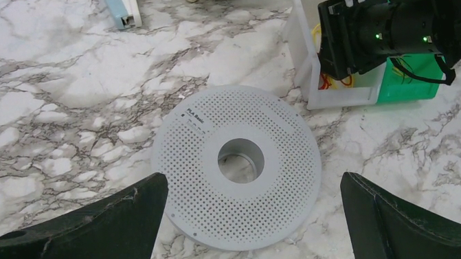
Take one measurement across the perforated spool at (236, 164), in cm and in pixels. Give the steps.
True size ≈ 19.5 cm
Endpoints: (215, 88), (260, 247)
Apparent size = √((260 - 215)² + (247 - 88)²) = 165 px
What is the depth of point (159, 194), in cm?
13.6
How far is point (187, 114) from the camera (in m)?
0.349
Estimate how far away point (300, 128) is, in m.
0.380
